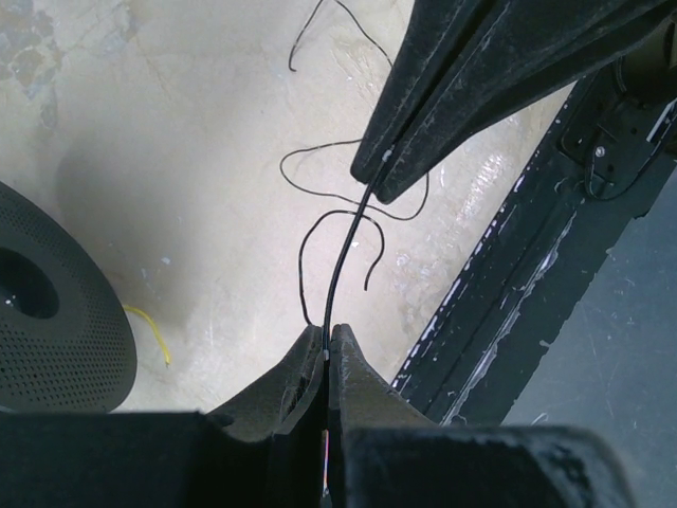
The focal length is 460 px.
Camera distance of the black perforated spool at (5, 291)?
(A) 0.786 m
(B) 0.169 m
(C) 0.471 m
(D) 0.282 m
D

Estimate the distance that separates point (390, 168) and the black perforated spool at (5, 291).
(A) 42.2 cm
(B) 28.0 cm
B

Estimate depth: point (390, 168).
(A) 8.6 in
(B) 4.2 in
B

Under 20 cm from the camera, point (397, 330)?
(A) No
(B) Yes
A

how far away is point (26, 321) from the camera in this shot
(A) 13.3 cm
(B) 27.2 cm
B

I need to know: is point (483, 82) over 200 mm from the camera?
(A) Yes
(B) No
B

